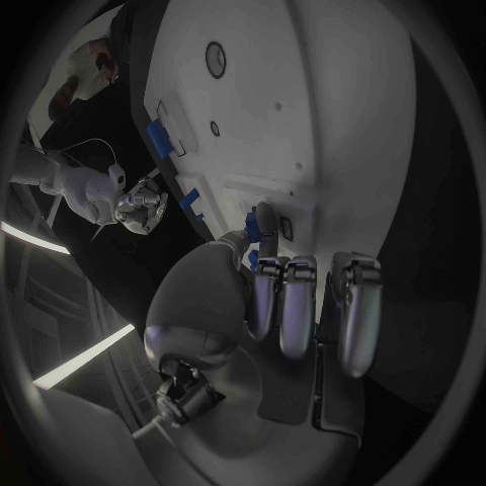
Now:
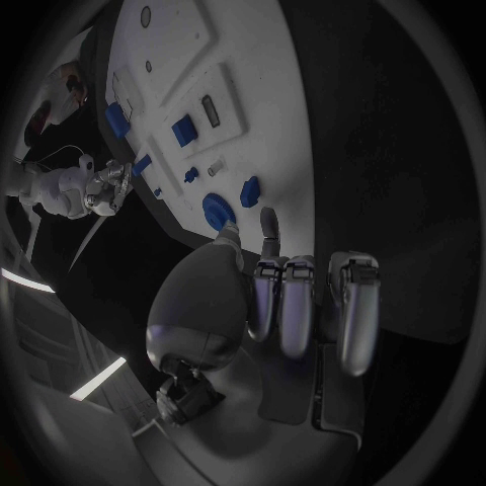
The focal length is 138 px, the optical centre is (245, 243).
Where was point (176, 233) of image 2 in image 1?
[206, 236]
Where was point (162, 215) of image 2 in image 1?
[194, 217]
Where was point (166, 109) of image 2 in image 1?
[229, 173]
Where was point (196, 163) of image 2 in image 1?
hidden
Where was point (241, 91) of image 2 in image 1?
[322, 233]
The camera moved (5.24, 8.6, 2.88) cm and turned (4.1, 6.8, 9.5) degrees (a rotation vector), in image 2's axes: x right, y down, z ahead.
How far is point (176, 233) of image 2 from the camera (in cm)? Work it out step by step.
Same point in image 1: (206, 236)
Lens distortion: too large to triangulate
Depth ≈ 54.9 cm
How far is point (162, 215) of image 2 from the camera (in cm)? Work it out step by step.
Same point in image 1: (194, 217)
Lens distortion: too large to triangulate
Depth ≈ 49.9 cm
